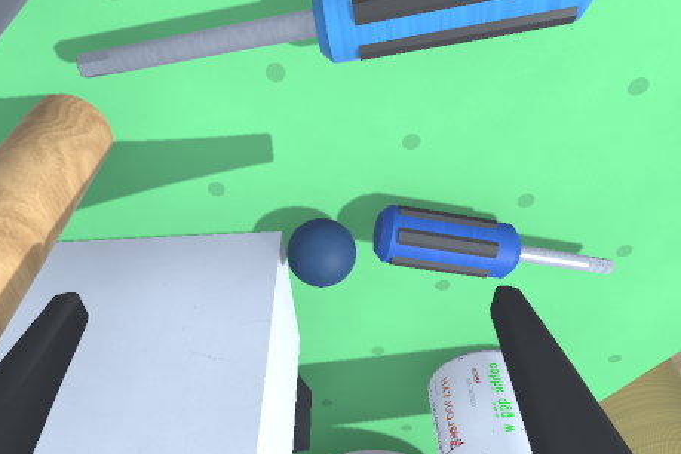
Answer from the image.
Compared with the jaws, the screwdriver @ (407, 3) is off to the right.
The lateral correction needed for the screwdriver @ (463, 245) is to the right.
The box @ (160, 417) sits 2in from the gripper's fingertips.
